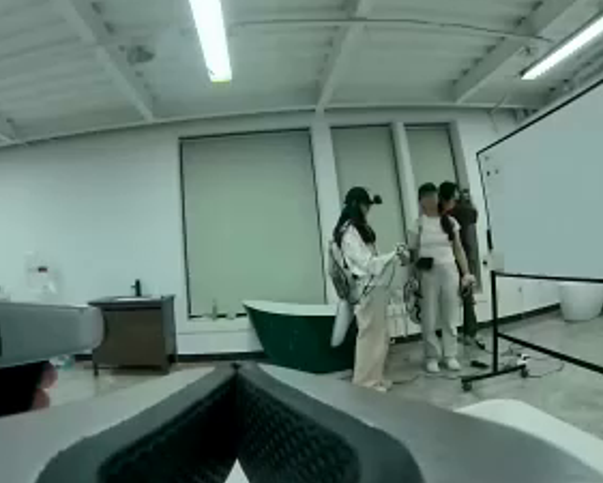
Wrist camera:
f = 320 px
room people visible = Yep.
